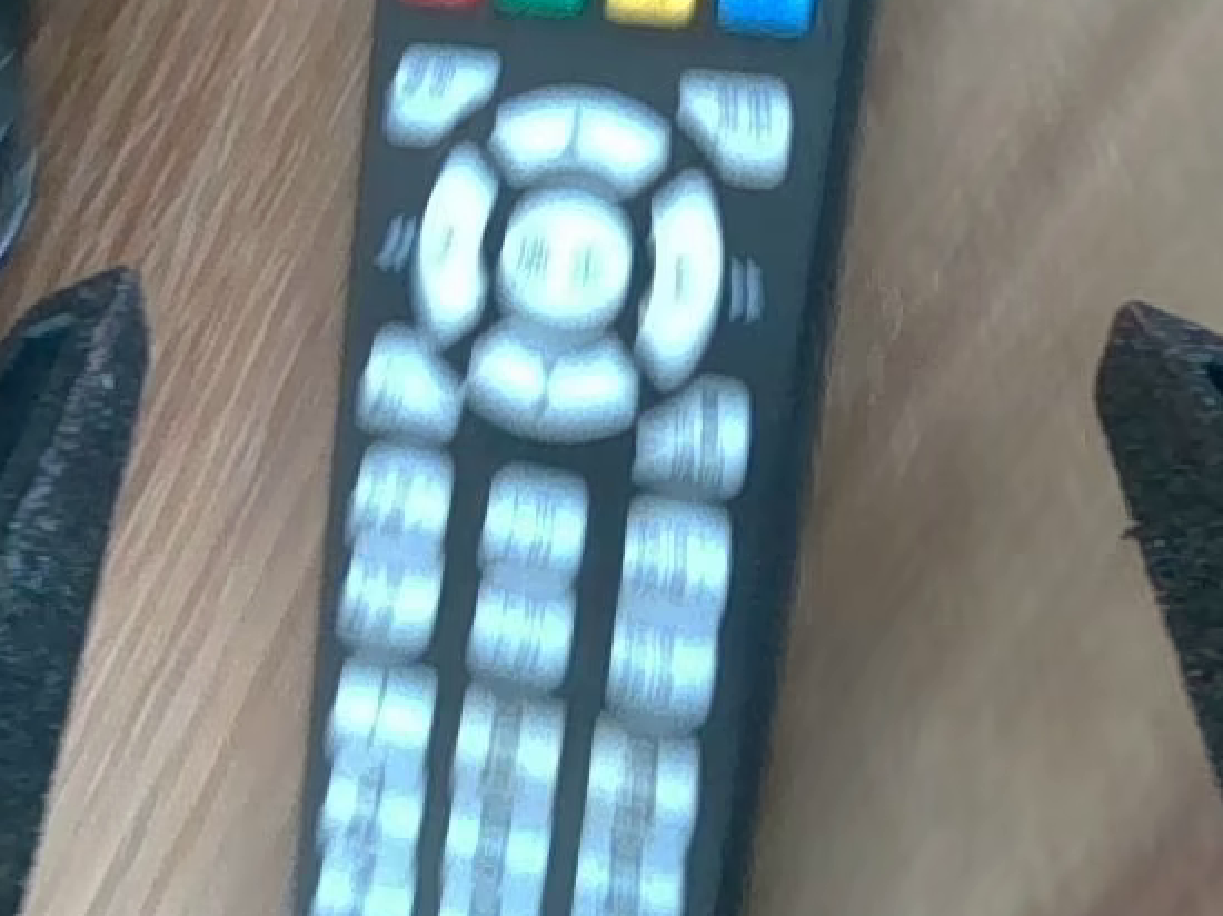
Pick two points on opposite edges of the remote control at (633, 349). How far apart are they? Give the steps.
Physical size: about 5.1 cm
Opposite edges: (349, 321), (816, 368)
Apparent size = sqrt((816 - 349)^2 + (368 - 321)^2) = 469 px
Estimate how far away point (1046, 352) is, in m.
0.16
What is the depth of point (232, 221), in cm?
18.9
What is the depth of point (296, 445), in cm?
19.3
